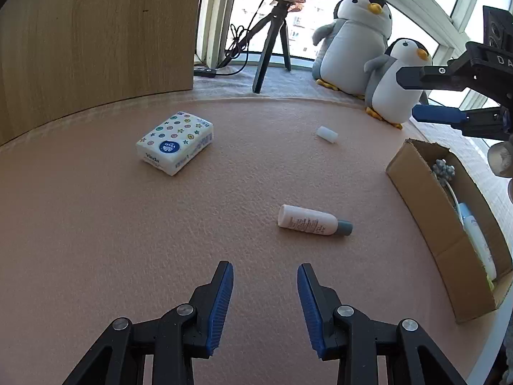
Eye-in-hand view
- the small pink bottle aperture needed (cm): 2.2
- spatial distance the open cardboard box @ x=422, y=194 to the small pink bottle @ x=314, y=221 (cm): 16.5
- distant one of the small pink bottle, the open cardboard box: open cardboard box
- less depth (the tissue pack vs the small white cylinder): tissue pack
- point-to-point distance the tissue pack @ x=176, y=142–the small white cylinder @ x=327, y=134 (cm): 21.0
